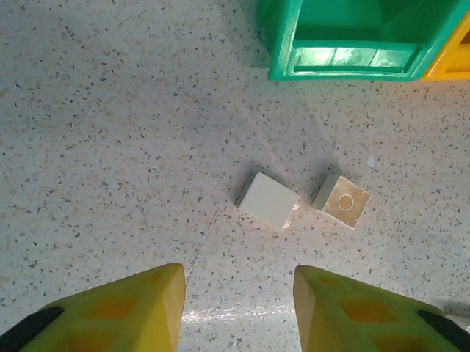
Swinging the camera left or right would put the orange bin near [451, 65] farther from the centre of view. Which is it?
Left.

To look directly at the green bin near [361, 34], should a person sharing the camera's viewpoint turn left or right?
Right.

